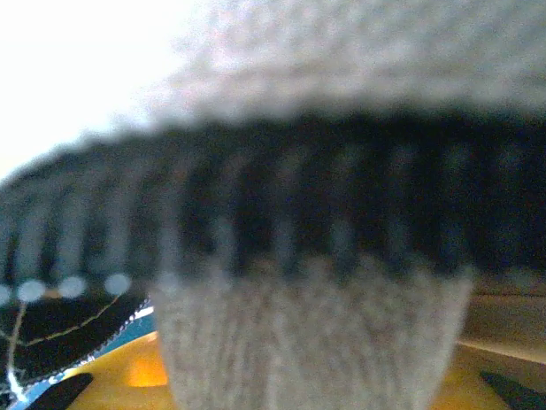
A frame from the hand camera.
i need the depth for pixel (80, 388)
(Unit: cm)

5.9 centimeters.

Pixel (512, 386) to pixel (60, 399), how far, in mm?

74 millimeters.

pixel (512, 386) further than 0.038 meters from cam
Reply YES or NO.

YES.

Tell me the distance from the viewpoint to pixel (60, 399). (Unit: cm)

5.5 centimeters.

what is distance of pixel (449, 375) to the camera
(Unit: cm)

6.0 centimeters.

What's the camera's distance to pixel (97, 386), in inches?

2.4 inches.

